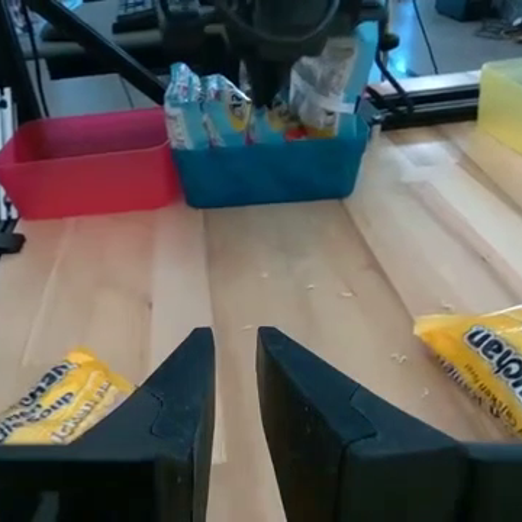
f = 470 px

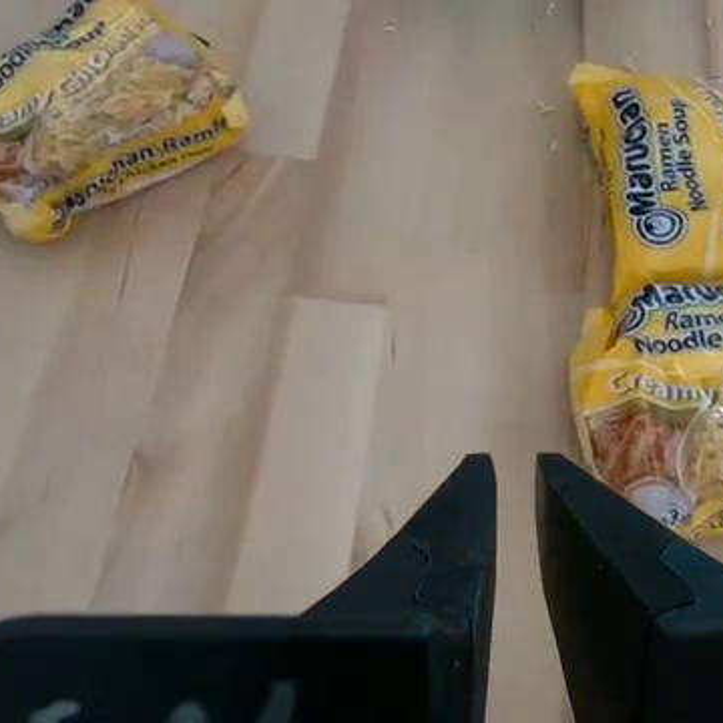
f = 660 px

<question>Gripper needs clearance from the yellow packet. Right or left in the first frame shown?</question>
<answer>right</answer>
